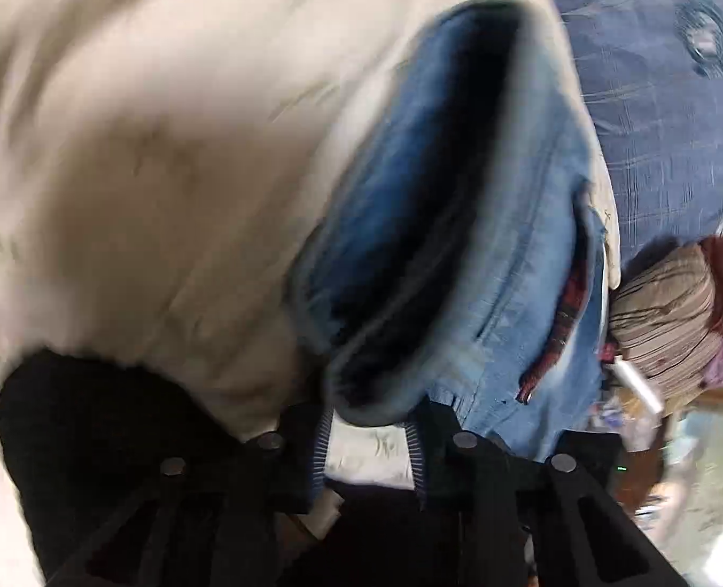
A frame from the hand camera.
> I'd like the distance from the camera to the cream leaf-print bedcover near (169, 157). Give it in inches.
2.7 inches.
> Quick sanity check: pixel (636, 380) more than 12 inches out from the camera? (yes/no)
Yes.
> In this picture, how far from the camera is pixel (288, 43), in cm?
7.9 centimeters.
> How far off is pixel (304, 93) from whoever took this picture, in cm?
8.8 centimeters.
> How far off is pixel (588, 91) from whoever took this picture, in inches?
13.4 inches.
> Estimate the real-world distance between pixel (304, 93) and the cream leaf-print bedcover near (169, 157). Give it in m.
0.046 meters.
